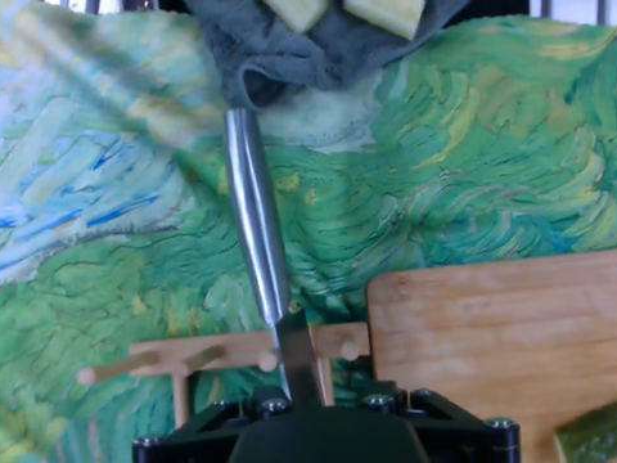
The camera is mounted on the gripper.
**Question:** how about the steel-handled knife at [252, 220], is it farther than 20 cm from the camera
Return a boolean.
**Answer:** true

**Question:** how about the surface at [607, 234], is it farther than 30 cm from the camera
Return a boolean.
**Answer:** true

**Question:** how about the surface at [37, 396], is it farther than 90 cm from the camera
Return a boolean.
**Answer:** false

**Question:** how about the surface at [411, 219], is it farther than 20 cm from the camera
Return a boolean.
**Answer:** true

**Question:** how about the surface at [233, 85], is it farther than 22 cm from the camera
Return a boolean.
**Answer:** true

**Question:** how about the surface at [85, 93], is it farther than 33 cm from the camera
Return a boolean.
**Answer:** true

